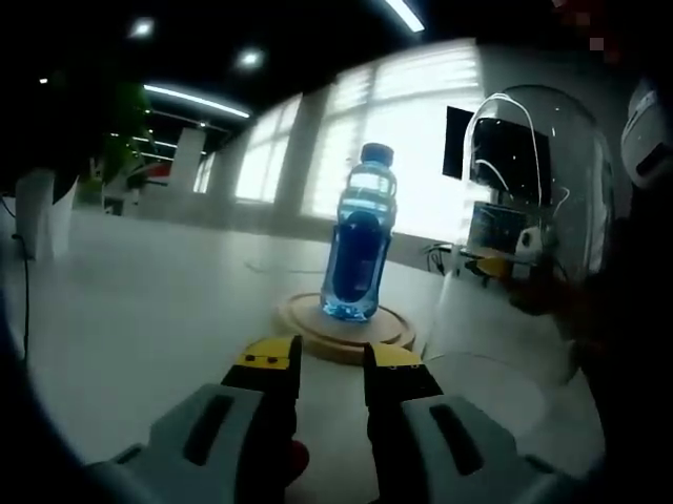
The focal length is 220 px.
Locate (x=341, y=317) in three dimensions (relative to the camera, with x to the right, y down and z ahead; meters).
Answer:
(-0.002, 0.086, 0.253)

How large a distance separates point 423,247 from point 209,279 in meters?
1.36

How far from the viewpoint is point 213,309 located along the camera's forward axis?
0.22 m

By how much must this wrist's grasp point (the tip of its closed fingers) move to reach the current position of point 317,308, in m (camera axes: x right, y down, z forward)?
(-0.030, 0.030, 0.148)

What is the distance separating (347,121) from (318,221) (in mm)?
1110

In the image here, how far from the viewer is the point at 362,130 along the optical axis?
1.93 meters

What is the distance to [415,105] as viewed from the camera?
151.4 centimetres

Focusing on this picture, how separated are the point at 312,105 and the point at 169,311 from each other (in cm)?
311.0

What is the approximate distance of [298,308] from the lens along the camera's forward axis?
0.851ft

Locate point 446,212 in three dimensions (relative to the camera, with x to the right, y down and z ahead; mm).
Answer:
(680, -211, 1340)

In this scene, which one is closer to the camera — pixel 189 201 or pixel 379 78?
pixel 189 201

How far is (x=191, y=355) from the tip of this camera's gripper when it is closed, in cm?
12.6

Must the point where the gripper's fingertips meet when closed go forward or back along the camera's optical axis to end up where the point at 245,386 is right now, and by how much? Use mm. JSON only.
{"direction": "back", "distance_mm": 60}

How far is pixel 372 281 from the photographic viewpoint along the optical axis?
24.8cm

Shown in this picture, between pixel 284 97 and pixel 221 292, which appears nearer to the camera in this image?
pixel 221 292

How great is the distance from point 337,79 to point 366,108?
93.5 centimetres

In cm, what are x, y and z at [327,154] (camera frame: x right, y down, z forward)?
(-16.3, -96.5, 225.0)

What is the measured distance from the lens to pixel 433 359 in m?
0.20

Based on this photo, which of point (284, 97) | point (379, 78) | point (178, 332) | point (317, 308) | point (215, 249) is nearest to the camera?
point (178, 332)

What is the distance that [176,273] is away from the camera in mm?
292

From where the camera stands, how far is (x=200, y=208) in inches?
34.62

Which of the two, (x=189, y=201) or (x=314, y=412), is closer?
(x=314, y=412)

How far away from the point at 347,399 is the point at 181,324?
0.557ft

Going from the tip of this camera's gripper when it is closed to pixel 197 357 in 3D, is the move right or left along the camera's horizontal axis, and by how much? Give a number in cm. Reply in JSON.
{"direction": "left", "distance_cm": 11.4}

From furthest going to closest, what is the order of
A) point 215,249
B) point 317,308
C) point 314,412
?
point 215,249, point 317,308, point 314,412

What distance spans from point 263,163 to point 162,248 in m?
3.33

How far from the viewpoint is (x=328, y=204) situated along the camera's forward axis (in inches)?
85.18
